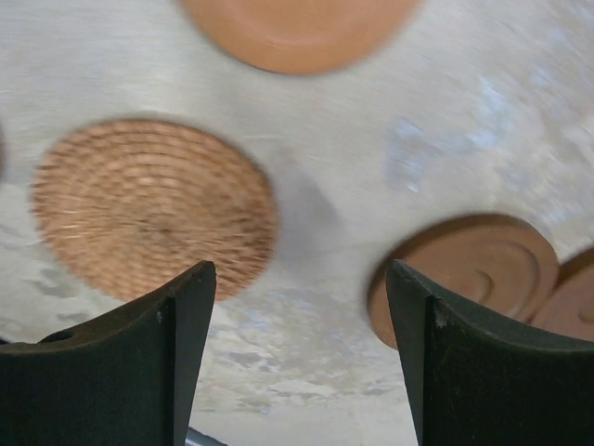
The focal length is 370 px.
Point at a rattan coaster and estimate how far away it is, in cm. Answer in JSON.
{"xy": [139, 200], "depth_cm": 15.7}
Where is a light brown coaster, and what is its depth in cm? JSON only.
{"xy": [283, 36], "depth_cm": 12.3}
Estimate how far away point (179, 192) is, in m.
0.157
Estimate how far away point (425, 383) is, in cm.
10.3
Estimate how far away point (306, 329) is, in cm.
23.2
